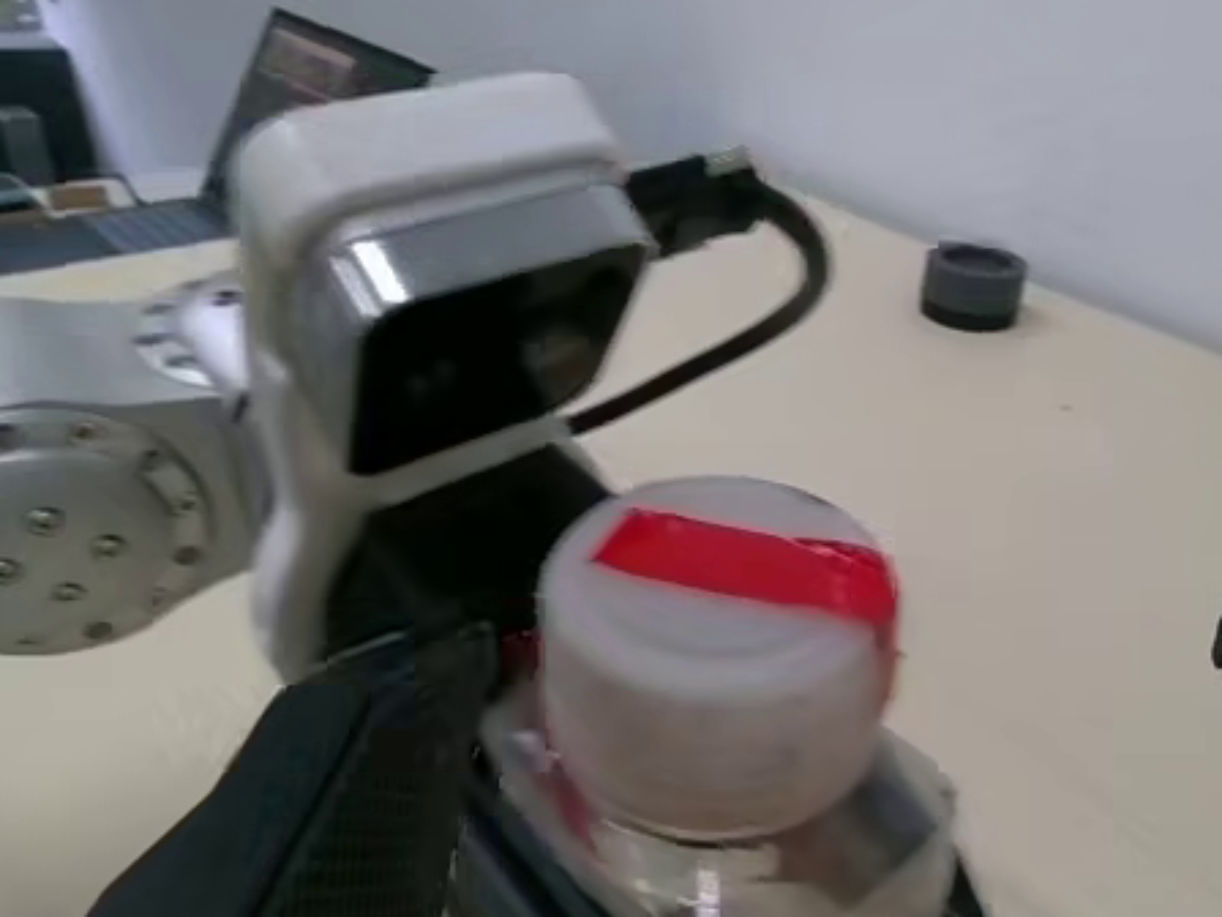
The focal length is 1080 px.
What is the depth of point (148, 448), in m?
0.195
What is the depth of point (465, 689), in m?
0.094
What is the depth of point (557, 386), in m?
0.162
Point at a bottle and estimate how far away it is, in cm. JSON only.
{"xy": [699, 757], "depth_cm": 10.9}
